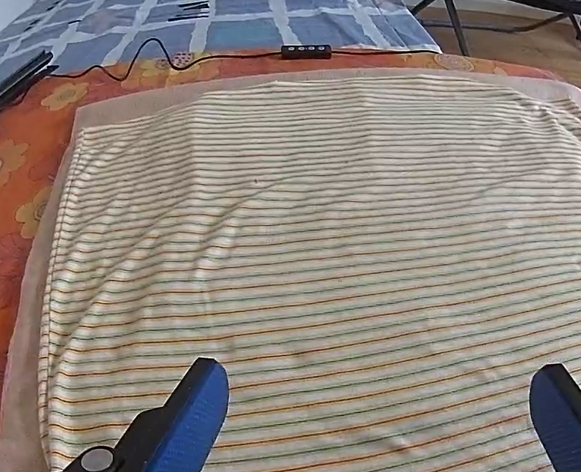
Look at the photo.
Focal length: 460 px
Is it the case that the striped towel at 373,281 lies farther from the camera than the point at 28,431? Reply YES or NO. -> YES
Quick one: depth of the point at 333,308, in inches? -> 12.0 in
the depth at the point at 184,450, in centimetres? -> 8.6 cm
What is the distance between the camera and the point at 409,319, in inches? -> 11.6 in
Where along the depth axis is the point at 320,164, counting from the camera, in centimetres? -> 40.7 cm
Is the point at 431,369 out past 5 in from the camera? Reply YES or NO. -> YES
